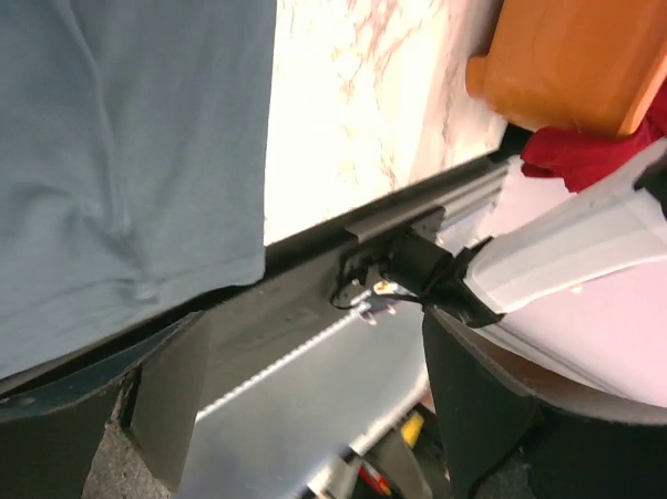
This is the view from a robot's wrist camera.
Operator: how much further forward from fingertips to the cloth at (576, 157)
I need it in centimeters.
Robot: 23.8 centimeters
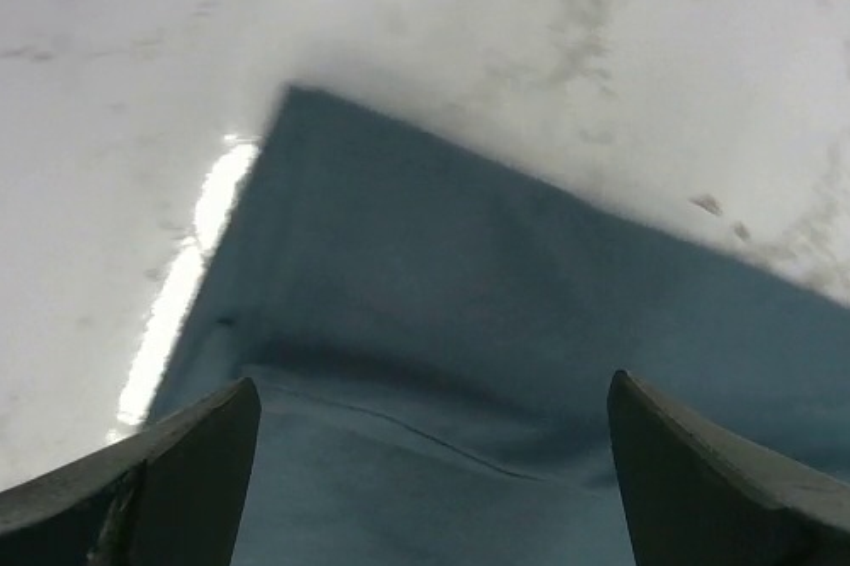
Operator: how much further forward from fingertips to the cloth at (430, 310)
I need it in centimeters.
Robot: 8.7 centimeters
